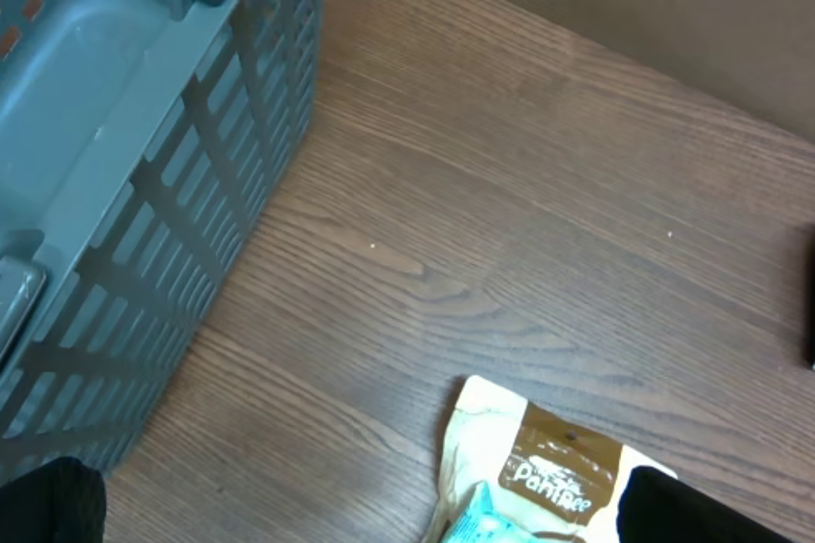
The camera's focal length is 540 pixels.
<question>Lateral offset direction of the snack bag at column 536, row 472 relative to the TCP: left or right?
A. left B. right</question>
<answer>B</answer>
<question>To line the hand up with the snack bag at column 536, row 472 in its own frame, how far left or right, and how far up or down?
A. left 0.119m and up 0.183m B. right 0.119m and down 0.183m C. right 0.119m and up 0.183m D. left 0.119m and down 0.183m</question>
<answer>B</answer>
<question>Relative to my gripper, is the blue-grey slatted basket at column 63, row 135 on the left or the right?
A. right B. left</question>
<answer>B</answer>
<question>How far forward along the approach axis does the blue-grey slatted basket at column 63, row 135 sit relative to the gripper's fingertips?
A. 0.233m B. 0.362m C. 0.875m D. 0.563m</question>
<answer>B</answer>
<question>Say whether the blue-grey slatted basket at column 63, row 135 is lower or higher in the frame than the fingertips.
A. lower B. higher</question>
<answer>B</answer>
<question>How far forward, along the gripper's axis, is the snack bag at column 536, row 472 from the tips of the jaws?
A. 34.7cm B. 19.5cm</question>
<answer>B</answer>
